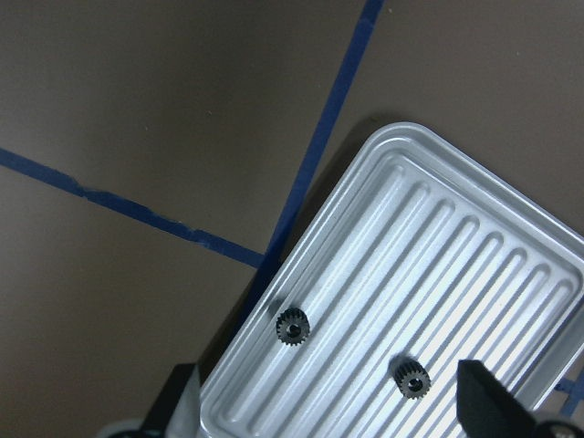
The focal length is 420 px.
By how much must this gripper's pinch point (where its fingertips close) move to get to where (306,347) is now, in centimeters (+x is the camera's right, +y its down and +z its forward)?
(-0.4, 2.8, 12.3)

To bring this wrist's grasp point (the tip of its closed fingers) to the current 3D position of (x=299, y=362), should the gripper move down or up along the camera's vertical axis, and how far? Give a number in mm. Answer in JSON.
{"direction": "down", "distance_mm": 39}

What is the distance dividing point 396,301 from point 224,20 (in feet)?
0.68

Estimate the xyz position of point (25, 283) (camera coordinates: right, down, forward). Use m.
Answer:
(-0.174, 0.042, 0.274)

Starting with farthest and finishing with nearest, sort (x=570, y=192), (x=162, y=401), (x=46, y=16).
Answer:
(x=570, y=192), (x=46, y=16), (x=162, y=401)

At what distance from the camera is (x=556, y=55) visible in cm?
26.2

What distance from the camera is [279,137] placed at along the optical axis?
0.27 metres

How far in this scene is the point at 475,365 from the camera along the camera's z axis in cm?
13.7

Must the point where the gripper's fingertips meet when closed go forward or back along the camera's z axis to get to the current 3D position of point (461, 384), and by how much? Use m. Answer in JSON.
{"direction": "back", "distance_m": 0.018}

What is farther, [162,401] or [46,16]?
[46,16]

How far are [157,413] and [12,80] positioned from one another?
0.24m

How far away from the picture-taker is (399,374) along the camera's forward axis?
0.28 m

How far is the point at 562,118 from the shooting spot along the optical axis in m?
0.27

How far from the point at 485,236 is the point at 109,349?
0.848ft

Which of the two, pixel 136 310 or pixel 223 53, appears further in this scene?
pixel 136 310

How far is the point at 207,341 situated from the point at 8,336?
5.17 inches

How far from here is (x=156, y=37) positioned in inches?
10.00

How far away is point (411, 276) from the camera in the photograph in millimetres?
278

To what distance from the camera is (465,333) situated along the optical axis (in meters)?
0.28

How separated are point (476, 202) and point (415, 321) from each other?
0.09 meters

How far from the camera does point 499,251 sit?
0.909 ft

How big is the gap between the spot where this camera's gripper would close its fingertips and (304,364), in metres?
0.13

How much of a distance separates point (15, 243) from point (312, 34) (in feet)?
0.75

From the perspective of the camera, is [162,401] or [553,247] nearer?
[162,401]

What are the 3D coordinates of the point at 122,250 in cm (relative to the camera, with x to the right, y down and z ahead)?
(-11.0, 2.0, 27.3)

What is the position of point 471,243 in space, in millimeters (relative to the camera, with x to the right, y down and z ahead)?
(115, 16, 276)

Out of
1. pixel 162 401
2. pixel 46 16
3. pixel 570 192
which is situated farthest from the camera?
pixel 570 192
